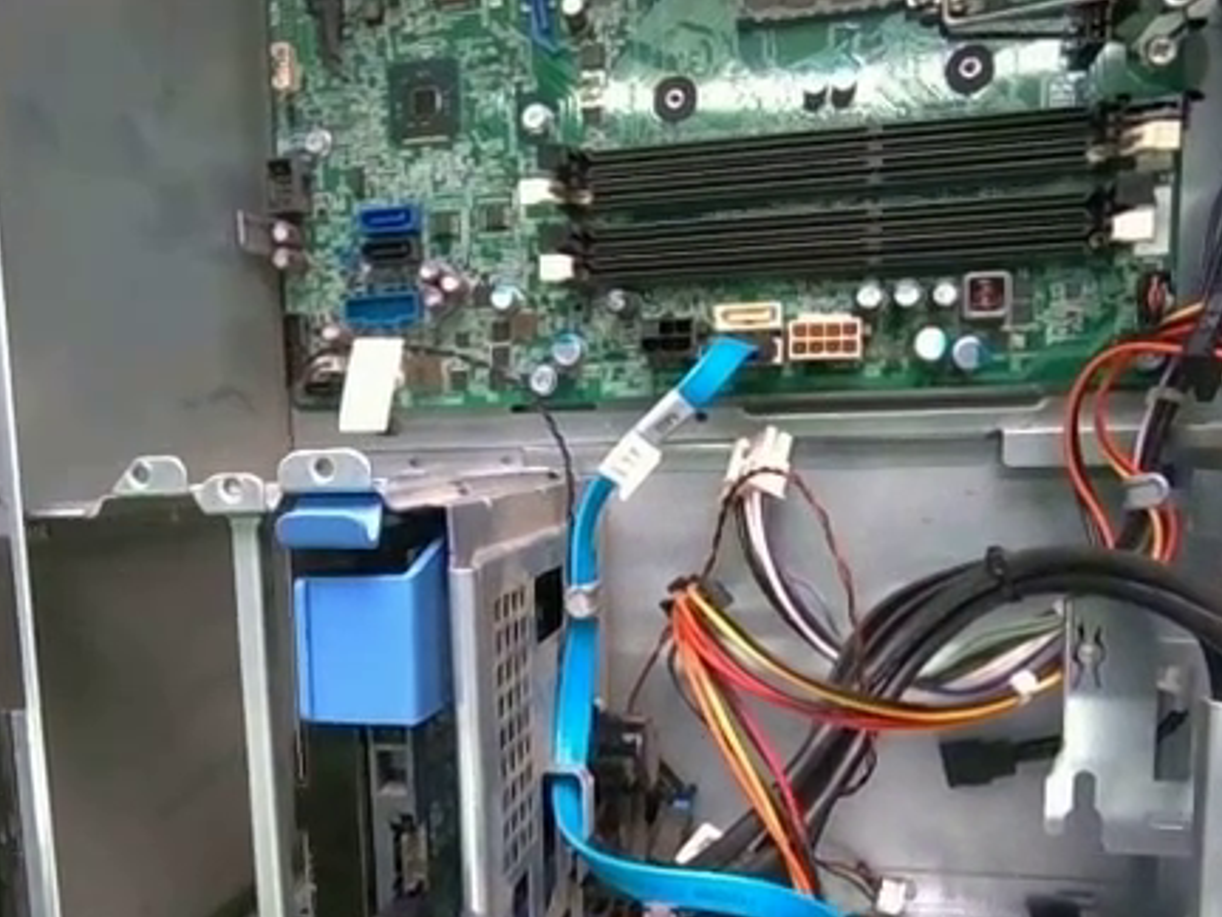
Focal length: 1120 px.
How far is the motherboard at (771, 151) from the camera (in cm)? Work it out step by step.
Actual size ~ 23.8 cm
Edge pixels: (278, 151), (1178, 151)
Size in the image = 1178 - 278 = 900 px
Depth = focal length * actual size / size in the image = 1120 * 23.8 / 900 = 29.6 cm
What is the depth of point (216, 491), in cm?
19.6
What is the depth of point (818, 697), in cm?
25.3
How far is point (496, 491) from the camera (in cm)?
23.8
